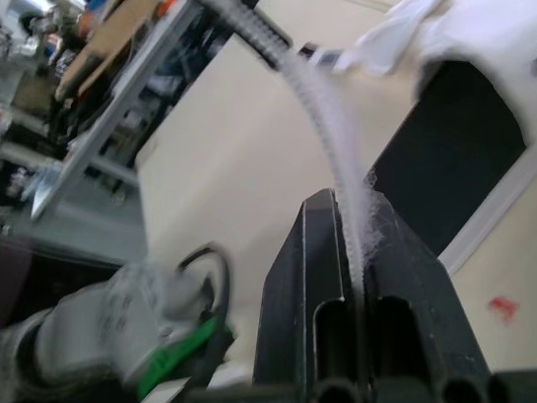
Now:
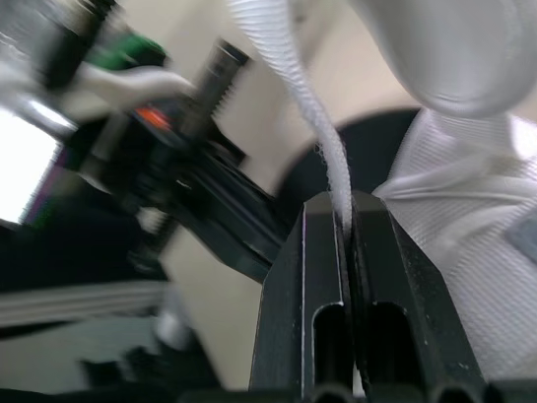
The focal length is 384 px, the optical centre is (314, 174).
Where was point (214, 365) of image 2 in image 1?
out of view
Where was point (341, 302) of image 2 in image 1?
on the gripper
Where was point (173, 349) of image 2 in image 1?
out of view
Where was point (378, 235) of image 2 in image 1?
on the gripper
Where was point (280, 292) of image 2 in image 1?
on the gripper
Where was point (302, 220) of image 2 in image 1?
on the gripper
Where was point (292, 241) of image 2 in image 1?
on the gripper
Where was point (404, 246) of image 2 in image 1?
on the gripper
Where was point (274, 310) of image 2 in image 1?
on the gripper
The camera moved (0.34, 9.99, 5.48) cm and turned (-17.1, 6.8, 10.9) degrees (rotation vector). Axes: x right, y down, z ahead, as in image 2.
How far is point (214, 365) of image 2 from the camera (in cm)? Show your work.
In image 1: out of view, so can't triangulate
Depth ~ 22.1 cm
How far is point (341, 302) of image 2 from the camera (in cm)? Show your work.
In image 1: it moves with the camera, so can't triangulate
Depth ~ 6.2 cm
